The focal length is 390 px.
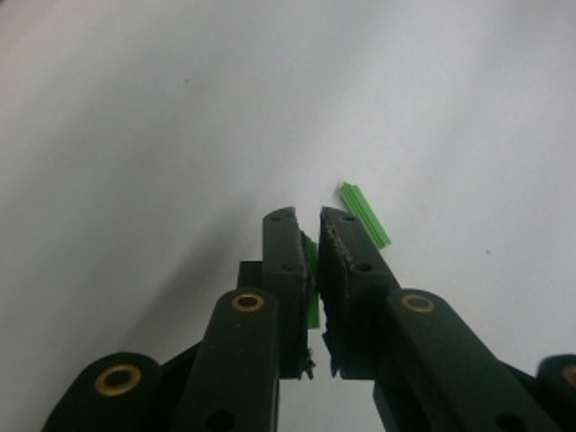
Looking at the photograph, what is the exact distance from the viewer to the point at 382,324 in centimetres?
7.3

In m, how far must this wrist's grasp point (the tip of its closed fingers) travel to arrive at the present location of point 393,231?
0.045

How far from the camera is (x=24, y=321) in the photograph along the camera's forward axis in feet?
0.395

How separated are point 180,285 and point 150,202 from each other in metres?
0.031

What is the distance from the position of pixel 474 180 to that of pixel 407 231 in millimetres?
35

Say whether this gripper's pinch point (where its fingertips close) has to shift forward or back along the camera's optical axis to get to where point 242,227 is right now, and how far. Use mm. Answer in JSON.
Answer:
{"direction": "forward", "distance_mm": 24}

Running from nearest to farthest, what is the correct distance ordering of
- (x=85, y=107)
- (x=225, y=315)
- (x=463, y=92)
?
1. (x=225, y=315)
2. (x=85, y=107)
3. (x=463, y=92)

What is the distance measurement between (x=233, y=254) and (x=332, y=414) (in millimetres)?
62

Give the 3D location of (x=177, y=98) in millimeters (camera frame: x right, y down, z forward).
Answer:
(-42, -44, 145)

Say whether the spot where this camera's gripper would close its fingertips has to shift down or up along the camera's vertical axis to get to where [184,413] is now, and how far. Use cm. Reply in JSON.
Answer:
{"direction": "down", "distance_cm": 1.7}

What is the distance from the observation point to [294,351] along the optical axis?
81mm

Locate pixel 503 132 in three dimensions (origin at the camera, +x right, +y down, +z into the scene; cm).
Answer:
(8.7, -3.4, 16.0)

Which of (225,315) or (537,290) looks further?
(537,290)

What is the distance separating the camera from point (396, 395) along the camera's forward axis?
0.222 ft

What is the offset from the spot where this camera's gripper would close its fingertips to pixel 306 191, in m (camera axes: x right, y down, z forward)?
(0.001, -0.016, 0.030)

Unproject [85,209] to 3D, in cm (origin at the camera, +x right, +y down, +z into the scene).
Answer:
(-6.9, -0.2, 13.1)

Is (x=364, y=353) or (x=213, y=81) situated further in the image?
(x=213, y=81)

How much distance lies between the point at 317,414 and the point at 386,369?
0.067 metres

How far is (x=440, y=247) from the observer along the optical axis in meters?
0.146

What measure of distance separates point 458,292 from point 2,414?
154mm

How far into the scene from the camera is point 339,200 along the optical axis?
144 mm

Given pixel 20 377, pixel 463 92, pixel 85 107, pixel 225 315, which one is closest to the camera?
pixel 225 315

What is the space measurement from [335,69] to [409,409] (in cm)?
12.9

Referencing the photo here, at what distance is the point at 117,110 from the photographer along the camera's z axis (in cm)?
14.0

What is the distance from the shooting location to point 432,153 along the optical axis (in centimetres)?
15.4

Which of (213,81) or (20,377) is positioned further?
(213,81)

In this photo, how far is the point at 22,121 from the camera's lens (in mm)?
134
